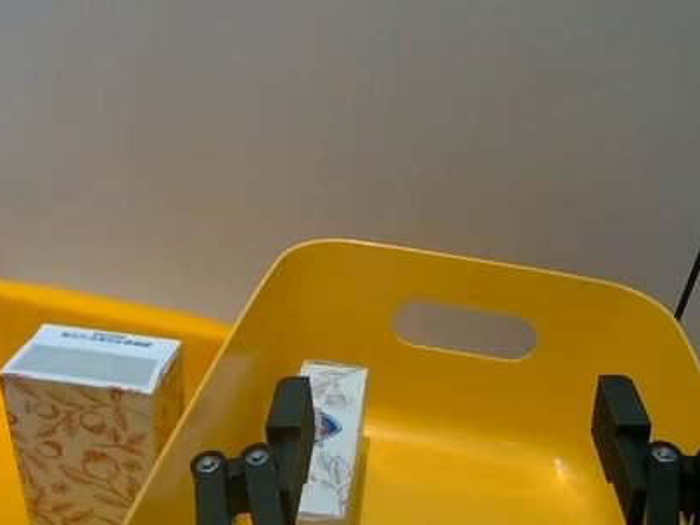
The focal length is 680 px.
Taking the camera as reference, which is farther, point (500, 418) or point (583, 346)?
point (500, 418)

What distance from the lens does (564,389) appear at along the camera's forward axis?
1.229ft

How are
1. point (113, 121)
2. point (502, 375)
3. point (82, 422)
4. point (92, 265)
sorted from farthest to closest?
1. point (92, 265)
2. point (113, 121)
3. point (502, 375)
4. point (82, 422)

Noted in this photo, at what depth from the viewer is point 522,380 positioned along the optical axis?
1.238ft

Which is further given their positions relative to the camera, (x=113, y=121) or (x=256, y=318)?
(x=113, y=121)

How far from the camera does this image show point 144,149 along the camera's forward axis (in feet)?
1.36

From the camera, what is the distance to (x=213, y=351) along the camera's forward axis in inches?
14.31

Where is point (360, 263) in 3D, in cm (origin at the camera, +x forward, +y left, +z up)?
(36.1, -0.6, -0.1)

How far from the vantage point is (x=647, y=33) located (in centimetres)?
32.4

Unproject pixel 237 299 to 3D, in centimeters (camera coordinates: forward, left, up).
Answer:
(45.6, 7.3, -2.5)

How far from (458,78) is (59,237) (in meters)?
0.28

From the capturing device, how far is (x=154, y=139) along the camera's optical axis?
16.12 inches

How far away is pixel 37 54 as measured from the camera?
39.8 centimetres

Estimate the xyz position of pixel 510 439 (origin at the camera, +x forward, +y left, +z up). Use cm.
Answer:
(39.3, -9.5, -10.5)

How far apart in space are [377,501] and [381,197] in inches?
6.67

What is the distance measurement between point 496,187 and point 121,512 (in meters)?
0.25

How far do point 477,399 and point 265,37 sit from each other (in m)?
0.23

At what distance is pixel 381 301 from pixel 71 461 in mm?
165

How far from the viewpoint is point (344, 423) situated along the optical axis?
1.011ft

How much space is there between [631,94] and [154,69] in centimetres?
25.9

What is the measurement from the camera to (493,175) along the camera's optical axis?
1.237 feet

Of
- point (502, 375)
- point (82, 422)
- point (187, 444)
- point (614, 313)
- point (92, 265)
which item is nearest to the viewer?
point (187, 444)

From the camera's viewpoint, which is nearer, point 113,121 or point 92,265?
point 113,121
